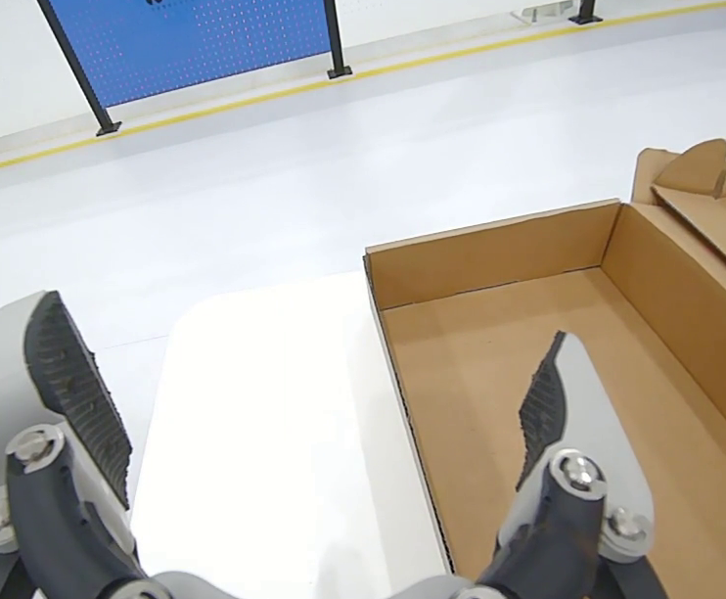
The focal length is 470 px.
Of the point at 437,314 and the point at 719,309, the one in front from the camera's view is the point at 719,309.
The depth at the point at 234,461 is 32 cm.
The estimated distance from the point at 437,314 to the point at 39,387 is 35 cm.
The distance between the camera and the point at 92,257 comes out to 176 cm.
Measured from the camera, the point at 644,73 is 238 cm away.
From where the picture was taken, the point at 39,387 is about 8 cm away.
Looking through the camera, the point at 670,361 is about 36 cm away.
